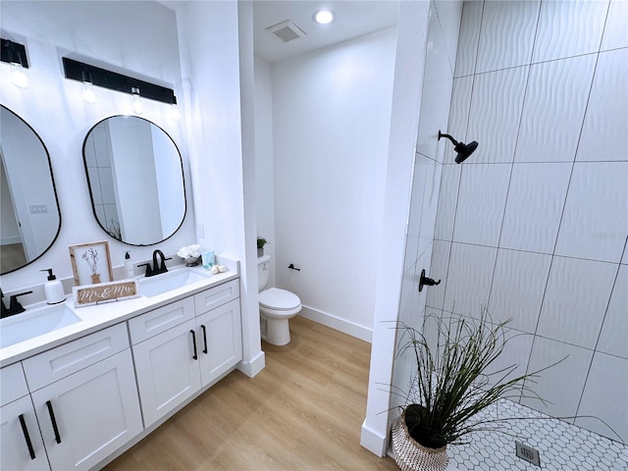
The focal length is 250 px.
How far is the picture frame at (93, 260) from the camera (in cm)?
151.9
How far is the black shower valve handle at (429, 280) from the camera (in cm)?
146.4
